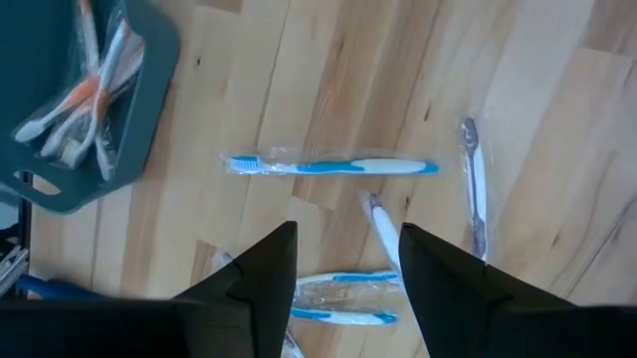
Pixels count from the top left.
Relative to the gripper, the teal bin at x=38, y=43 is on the left.
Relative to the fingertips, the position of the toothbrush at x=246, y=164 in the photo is higher.
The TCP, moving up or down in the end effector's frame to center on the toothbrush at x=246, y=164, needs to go 3.6 cm down.
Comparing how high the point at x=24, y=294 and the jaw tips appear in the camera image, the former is lower.
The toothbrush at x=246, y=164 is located 20.9 cm from the end effector's fingertips.
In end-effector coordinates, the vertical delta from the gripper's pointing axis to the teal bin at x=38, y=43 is 7.1 cm up.
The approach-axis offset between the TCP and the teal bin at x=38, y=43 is 23.2 cm.
